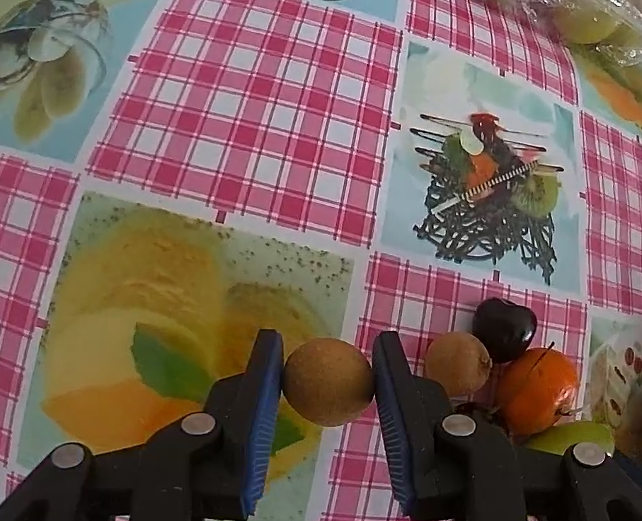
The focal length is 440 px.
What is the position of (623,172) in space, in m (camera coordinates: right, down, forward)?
(0.197, -0.054, 0.229)

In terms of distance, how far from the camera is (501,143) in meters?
0.209

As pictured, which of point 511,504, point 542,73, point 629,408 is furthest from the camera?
point 542,73

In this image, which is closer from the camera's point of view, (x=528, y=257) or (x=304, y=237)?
(x=304, y=237)

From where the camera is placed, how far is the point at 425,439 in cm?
7.5

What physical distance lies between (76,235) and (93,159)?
1.32 inches

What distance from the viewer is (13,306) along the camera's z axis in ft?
0.462

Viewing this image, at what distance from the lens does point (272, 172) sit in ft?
0.582

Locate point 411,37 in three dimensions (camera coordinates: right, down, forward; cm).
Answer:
(5.0, -12.1, 21.1)

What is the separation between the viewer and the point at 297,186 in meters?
0.178

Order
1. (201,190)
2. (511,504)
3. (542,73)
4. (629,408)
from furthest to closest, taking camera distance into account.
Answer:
(542,73) → (629,408) → (201,190) → (511,504)

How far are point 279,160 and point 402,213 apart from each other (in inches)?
2.27

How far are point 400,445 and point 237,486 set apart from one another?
3.1cm

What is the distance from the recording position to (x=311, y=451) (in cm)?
15.5

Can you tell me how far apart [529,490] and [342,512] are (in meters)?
0.109

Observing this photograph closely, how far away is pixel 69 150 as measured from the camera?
159mm

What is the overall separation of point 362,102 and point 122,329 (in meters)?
0.145

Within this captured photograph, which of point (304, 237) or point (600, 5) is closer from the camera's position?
point (304, 237)

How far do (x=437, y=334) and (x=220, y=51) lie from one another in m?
0.163

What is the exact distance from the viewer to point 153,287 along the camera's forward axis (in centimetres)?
15.7

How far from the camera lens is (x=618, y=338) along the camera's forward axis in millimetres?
199

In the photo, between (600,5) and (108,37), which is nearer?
(108,37)

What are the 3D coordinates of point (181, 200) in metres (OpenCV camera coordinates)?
(-0.056, -0.023, 0.166)
